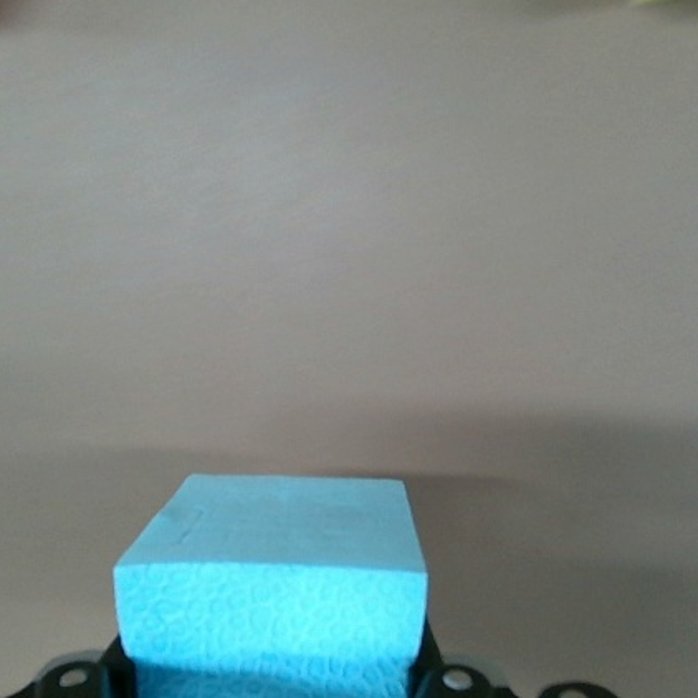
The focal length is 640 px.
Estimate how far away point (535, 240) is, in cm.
23.9
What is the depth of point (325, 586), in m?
0.117
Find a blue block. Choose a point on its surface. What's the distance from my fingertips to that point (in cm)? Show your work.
Where the fingertips would meet: pixel (287, 621), depth ~ 16.4 cm
Blue block: pixel (272, 591), depth ~ 11.7 cm
Ahead = object depth - fingertip depth = 11.7 - 16.4 = -4.7 cm
Right of the fingertips ~ 0.0 cm
Down from the fingertips ~ -2.3 cm
Total distance = sqrt(ahead**2 + right**2 + down**2) = sqrt((-4.7)**2 + 0.0**2 + (-2.3)**2) = 5.2 cm
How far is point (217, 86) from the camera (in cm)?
24.5
